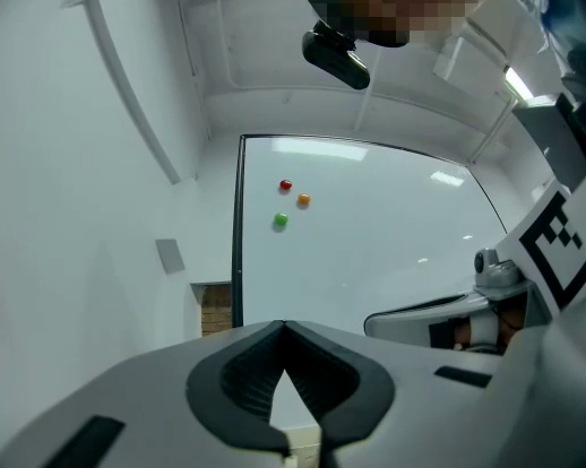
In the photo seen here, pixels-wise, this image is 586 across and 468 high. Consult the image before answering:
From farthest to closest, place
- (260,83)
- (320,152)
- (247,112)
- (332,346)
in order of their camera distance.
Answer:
(247,112)
(260,83)
(320,152)
(332,346)

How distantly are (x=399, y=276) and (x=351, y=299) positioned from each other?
12.9cm

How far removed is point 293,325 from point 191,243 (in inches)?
44.60

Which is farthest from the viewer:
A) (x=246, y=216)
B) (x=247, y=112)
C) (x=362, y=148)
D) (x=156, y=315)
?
(x=247, y=112)

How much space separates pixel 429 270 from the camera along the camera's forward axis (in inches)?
13.59

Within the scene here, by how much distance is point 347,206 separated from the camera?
1.321 ft

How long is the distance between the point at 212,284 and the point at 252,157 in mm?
856

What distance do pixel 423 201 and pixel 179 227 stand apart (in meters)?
1.184

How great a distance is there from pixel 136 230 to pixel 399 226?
3.578 feet

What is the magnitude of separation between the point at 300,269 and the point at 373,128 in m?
2.289

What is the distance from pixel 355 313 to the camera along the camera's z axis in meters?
0.286

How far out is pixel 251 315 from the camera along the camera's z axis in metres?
0.264

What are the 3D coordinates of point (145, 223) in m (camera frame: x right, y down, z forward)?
(-0.800, -0.065, 0.743)

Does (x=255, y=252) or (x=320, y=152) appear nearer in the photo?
(x=255, y=252)

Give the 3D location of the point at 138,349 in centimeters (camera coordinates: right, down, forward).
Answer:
(-71.7, 54.4, 52.0)

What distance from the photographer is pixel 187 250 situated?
0.949 meters

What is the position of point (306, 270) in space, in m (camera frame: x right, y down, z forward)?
(0.025, 0.069, 0.315)

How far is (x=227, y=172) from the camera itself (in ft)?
4.464

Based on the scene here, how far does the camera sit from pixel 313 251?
0.336 m

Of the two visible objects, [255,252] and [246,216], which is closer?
[255,252]

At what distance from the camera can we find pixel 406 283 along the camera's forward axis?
1.066 feet

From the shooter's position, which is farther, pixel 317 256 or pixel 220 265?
pixel 220 265

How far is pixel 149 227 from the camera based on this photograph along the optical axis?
2.554 feet
